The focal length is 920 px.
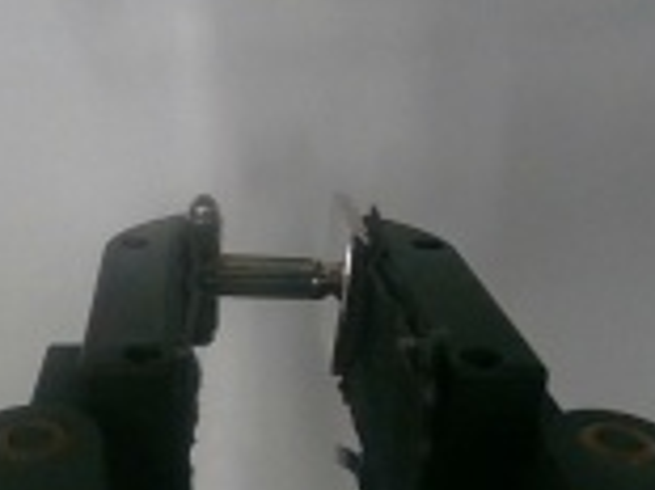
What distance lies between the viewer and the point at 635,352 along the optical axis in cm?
17.4

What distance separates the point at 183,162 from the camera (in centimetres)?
15.0

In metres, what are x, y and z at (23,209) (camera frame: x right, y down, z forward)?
(-0.051, -0.006, 0.147)

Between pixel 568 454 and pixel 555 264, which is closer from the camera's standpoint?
pixel 568 454

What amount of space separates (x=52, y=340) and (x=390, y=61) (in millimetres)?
73

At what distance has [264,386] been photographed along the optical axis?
0.16m

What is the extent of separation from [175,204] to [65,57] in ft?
0.10

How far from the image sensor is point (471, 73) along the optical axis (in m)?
0.15

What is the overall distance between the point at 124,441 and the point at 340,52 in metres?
0.09

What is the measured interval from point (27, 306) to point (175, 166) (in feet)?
0.12

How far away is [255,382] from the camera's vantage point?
0.532 feet

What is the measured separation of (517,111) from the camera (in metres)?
0.16

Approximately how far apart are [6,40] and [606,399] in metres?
0.12

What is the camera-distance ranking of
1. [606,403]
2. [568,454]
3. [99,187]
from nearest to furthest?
1. [568,454]
2. [99,187]
3. [606,403]

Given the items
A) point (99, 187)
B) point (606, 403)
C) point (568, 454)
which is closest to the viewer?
point (568, 454)

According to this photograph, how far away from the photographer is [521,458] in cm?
7.8

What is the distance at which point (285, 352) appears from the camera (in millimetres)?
161

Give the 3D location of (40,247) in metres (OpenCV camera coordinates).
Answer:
(-0.049, 0.000, 0.150)

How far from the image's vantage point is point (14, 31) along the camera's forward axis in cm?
14.0

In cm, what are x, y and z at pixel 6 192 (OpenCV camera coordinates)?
(-5.3, -0.9, 14.6)

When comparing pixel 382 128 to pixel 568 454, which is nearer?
pixel 568 454

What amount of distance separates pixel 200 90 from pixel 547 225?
0.06 m
